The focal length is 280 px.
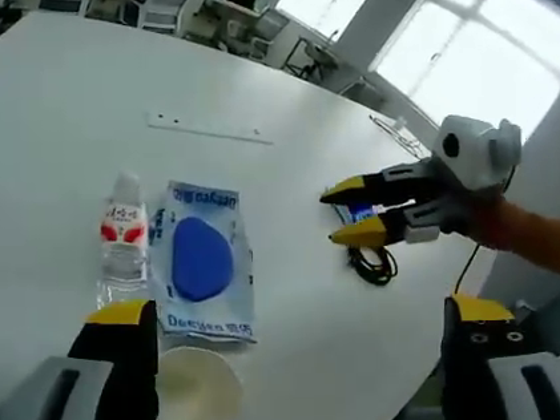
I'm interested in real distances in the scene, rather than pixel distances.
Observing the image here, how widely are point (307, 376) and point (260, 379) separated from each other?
0.060m

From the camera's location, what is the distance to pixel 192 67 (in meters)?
0.709

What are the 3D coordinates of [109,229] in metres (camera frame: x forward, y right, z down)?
(0.229, -0.161, 0.022)

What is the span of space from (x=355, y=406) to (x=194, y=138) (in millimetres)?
493

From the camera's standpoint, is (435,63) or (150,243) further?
(435,63)

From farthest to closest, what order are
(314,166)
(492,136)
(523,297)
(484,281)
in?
(523,297) > (484,281) > (314,166) > (492,136)

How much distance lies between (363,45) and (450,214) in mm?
3119

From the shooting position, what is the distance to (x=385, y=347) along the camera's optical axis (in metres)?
0.363

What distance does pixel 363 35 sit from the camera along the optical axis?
2.609m

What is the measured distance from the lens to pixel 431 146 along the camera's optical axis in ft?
7.221

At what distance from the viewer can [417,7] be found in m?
2.102

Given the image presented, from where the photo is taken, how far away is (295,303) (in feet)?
1.159

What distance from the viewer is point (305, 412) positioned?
0.806ft

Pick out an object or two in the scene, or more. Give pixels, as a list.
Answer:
- table (27, 129)

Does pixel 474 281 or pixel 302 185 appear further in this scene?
pixel 474 281

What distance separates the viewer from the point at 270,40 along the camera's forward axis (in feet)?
8.975

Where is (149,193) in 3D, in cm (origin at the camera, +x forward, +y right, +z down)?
(35.1, -17.7, -1.9)

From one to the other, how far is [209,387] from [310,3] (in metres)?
4.410
